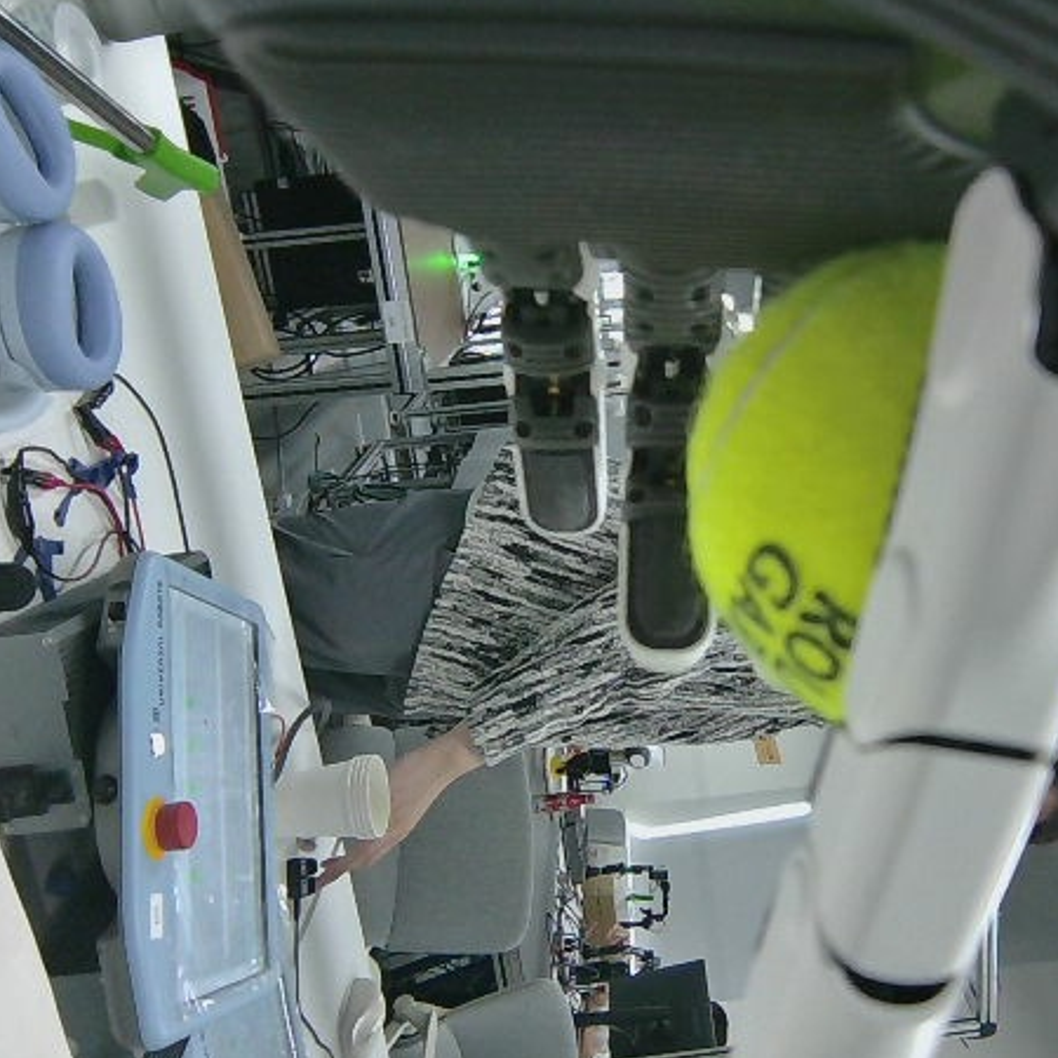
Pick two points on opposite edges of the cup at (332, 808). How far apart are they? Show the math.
True span ~ 6.8 cm
Endpoints: (332, 765), (332, 835)
Span in the image = 835 - 765 = 70 px
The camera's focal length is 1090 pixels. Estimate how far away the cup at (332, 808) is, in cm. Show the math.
Distance = focal length * true span / span in the image = 1090 * 6.8 / 70 = 105.9 cm
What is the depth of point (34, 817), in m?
0.647
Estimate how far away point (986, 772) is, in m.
0.086
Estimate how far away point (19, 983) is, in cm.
52.8
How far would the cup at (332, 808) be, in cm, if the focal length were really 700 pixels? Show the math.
Distance = focal length * true span / span in the image = 700 * 6.8 / 70 = 68.0 cm
